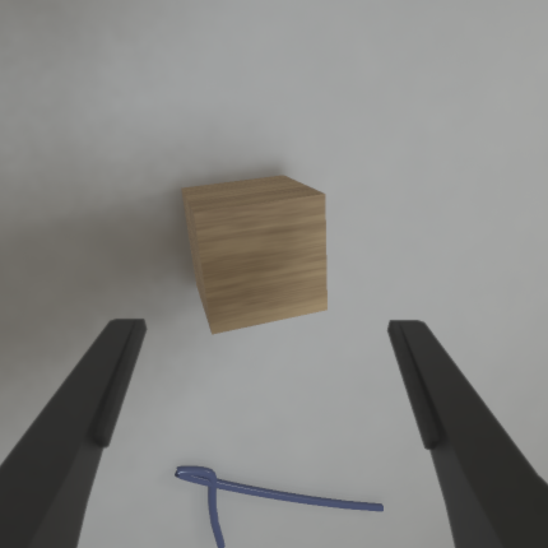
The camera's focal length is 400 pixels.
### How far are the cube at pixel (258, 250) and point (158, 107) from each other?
approximately 0.090 metres

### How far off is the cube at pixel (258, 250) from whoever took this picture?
approximately 0.178 metres

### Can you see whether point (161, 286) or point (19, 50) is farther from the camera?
point (161, 286)

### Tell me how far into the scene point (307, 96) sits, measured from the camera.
approximately 0.217 metres

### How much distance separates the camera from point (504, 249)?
approximately 0.299 metres

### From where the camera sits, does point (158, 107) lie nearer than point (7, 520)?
nope

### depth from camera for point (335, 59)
approximately 0.215 metres

